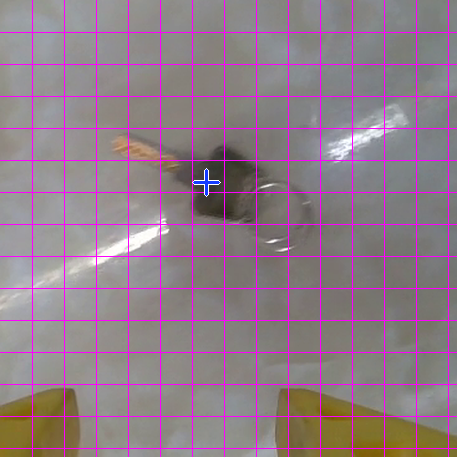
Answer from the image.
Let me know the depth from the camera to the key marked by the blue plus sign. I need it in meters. 0.162 m or so.
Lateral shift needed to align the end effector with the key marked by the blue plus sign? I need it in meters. Just about 0.010 m right.
